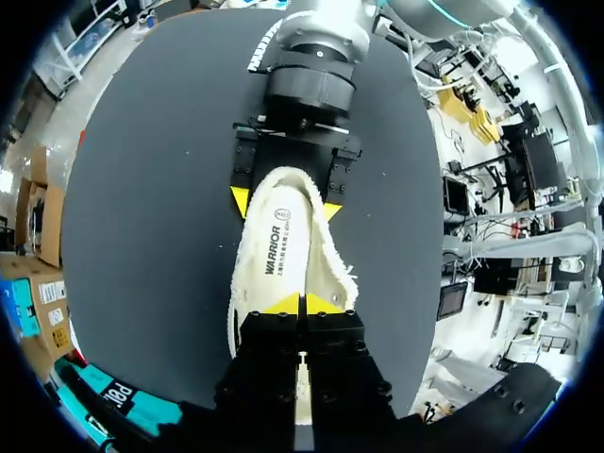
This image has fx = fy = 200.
Query: Let me know the depth of the flat cream printed insole seen at x=281, y=249. I need it in cm.
Result: 20.7 cm
Query: depth from camera for the spot at x=193, y=262
I need it in cm.
Result: 20.4 cm
Query: Checking: how far is the spot at x=311, y=176 from my camera right now? I need it in cm.
Result: 24.6 cm
Query: What's the length of the vector from the spot at x=193, y=262 to the spot at x=391, y=233? I need it in cm.
Result: 26.0 cm
Query: Of the spot at x=391, y=233 and the spot at x=223, y=217, which lies nearer to the camera?
Result: the spot at x=223, y=217
Query: How far off is the spot at x=427, y=285 from whoever took this picture? I need it in cm.
Result: 27.3 cm
